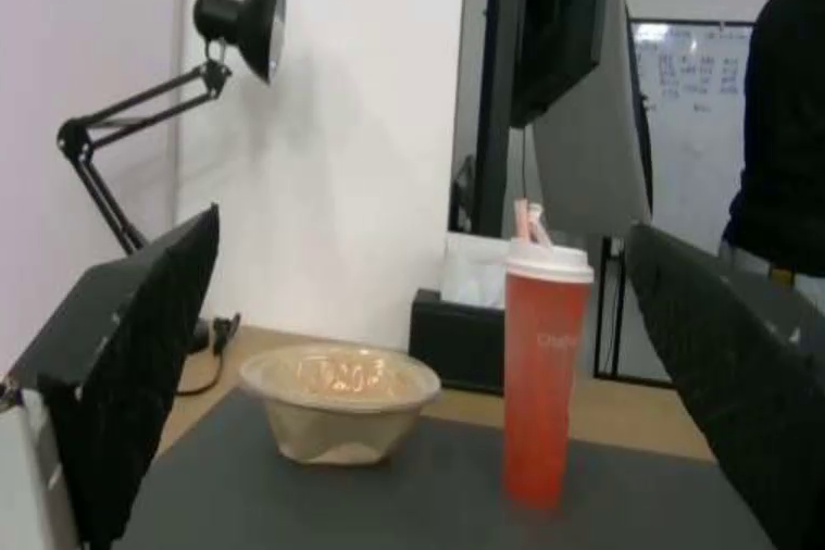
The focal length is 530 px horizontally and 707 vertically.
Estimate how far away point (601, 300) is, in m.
2.806
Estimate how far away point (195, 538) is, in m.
0.403
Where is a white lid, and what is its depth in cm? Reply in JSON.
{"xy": [555, 264], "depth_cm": 48.6}
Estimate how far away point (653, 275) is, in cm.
12.5
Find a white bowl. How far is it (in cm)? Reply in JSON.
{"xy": [342, 403], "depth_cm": 50.8}
